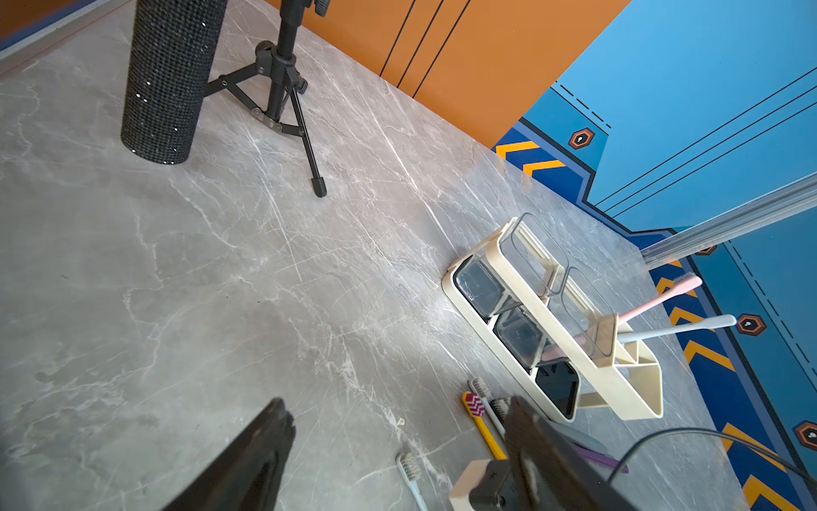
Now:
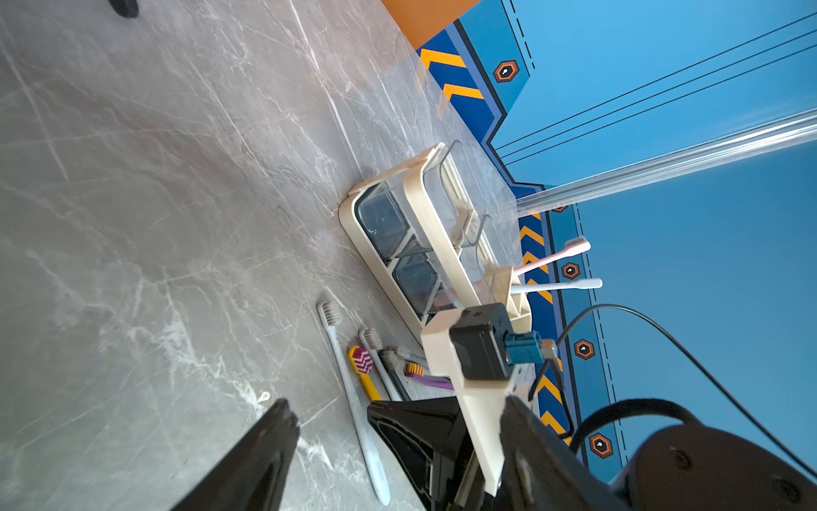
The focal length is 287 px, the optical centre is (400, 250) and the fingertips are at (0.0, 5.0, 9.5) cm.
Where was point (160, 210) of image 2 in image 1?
[338, 293]
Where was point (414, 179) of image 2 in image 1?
[493, 249]
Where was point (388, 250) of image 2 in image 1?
[487, 309]
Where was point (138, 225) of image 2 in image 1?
[328, 303]
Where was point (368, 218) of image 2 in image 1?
[466, 285]
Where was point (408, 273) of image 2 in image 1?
[509, 329]
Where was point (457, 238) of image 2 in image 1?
[543, 290]
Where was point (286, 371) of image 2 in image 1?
[415, 405]
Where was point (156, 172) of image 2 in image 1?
[335, 272]
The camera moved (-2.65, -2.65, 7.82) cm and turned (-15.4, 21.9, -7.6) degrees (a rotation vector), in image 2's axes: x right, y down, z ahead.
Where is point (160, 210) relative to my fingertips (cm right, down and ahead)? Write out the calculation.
Match in image 1: (338, 293)
Lens distortion: small
Without the rotation = (338, 293) rotated by (15.4, -21.9, 7.6) degrees = (205, 197)
Parallax in x = 205 - 160 = 45 px
Pixels from centre = 205 - 400 = -195 px
Depth = (focal length · move right - pixels from centre · move ahead) / parallax = (287 · (-2.65) - (-195) · 7.82) / 45 = (-760.55 - (-1524.9)) / 45 = 764.35 / 45 = 17.0 cm
Right of the camera ≈ -14.2 cm
Down from the camera ≈ -2.2 cm
Offset = (right, down, depth) - fingertips = (-14.2, -2.2, 17.0) - (0.0, 5.0, 9.5) = (-14.2, -7.2, 7.5) cm
Between the fingers? no
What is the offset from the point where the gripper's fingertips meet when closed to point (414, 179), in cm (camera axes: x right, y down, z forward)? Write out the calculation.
Match in image 1: (493, 249)
Lens distortion: small
Without the rotation = (493, 249) rotated by (15.4, -21.9, 7.6) degrees = (386, 176)
Parallax in x = 386 - 414 = -28 px
Pixels from centre = 386 - 400 = -14 px
Depth = (focal length · move right - pixels from centre · move ahead) / parallax = (287 · (-2.65) - (-14) · 7.82) / (-28) = (-760.55 - (-109.48)) / (-28) = -651.07 / (-28) = 23.3 cm
Right of the camera ≈ 1.2 cm
Down from the camera ≈ -5.4 cm
Offset = (right, down, depth) - fingertips = (1.2, -5.4, 23.3) - (0.0, 5.0, 9.5) = (1.2, -10.4, 13.8) cm
Between the fingers? no
